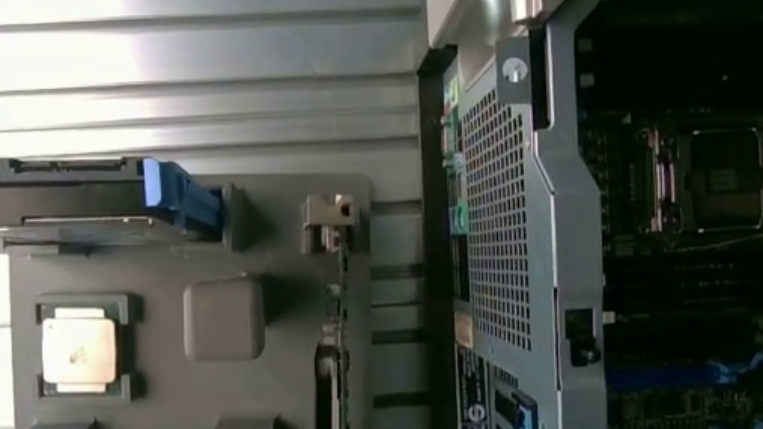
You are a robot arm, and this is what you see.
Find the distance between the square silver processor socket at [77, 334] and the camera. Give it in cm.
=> 34.3
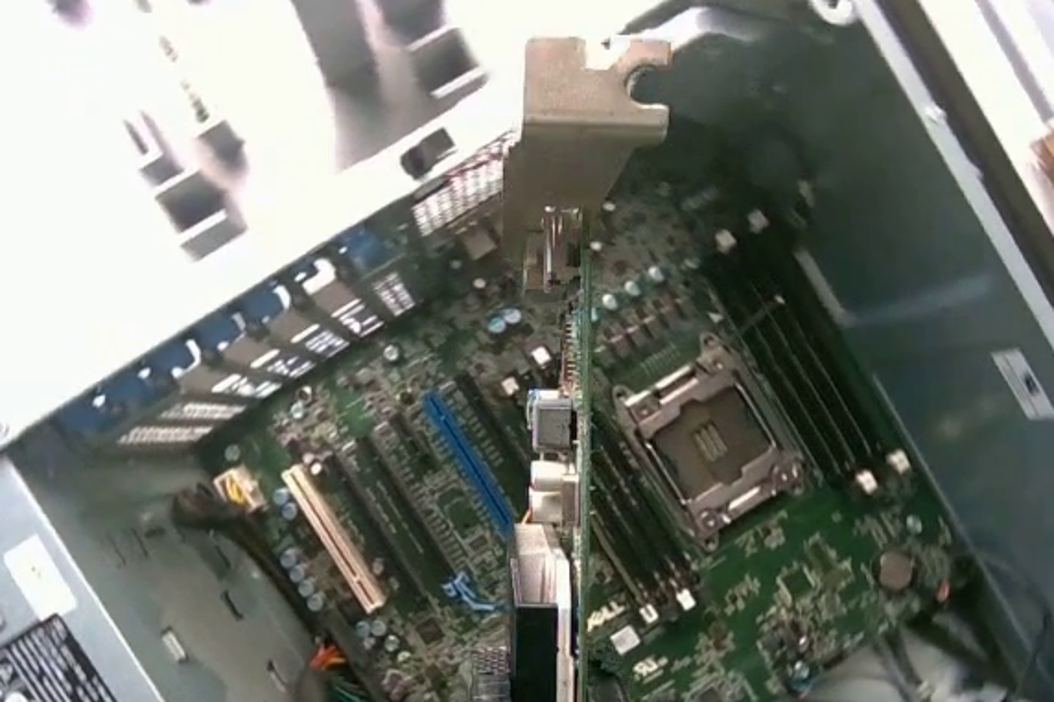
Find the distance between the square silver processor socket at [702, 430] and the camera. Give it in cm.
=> 39.1
